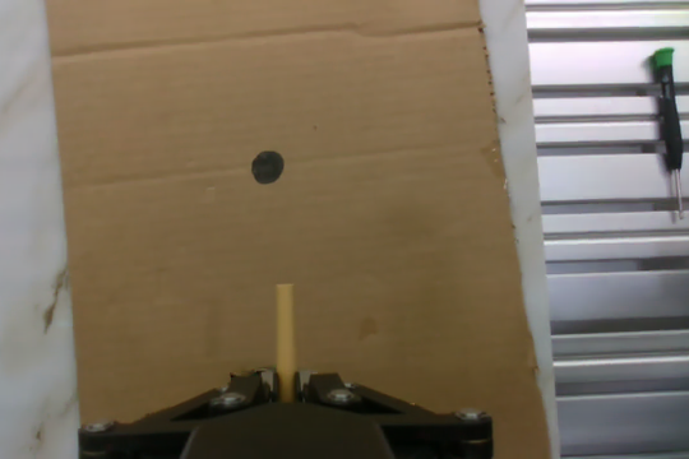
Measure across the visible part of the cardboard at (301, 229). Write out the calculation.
Actual span ≈ 28.8 cm
Opposite edges: (68, 229), (511, 229)
Apparent span = 511 − 68 = 443 px
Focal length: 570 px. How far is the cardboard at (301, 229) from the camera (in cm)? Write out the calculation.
Distance from the camera = focal length × actual span ÷ apparent span = 570 × 28.8 ÷ 443 = 37.1 cm
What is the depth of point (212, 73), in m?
0.382
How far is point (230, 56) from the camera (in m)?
0.383
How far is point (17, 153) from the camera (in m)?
0.378
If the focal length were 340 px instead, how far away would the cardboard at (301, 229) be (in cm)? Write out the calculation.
Distance from the camera = focal length × actual span ÷ apparent span = 340 × 28.8 ÷ 443 = 22.1 cm
